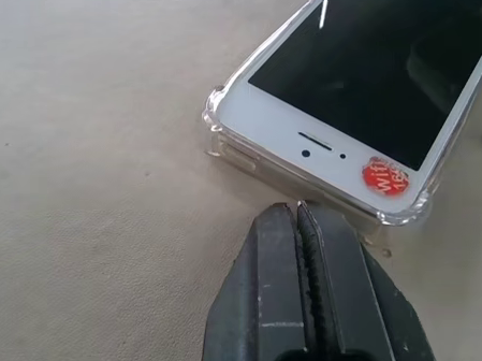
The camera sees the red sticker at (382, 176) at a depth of 10 centimeters.
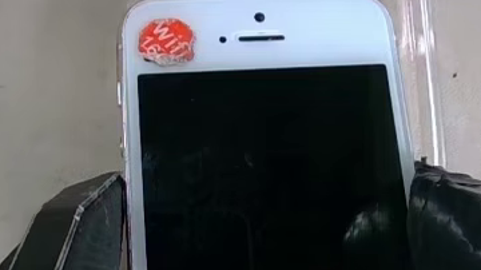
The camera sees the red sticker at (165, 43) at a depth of 10 centimeters.
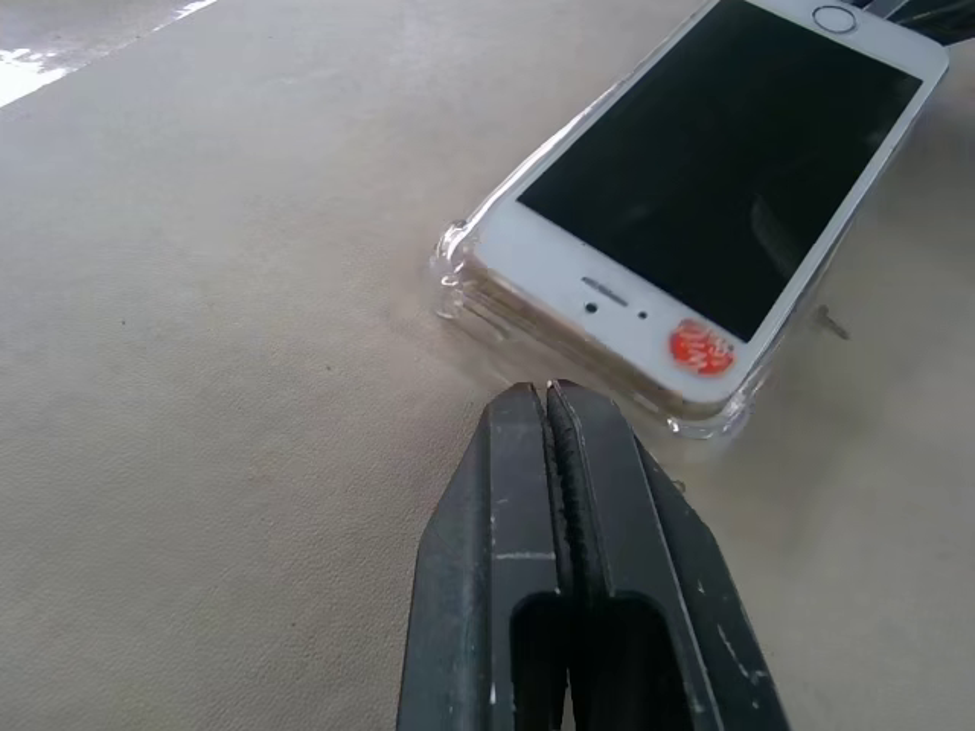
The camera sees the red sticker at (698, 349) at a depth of 10 centimeters.
